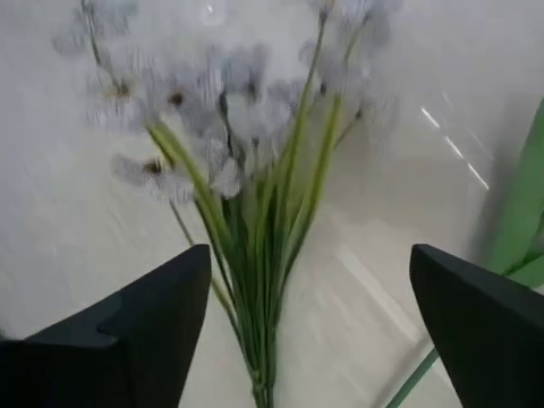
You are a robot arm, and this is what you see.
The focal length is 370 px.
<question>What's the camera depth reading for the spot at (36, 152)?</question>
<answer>Somewhere near 23.1 centimetres.</answer>
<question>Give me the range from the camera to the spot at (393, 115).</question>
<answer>Close to 17.7 centimetres.</answer>
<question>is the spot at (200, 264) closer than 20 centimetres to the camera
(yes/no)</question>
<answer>yes</answer>
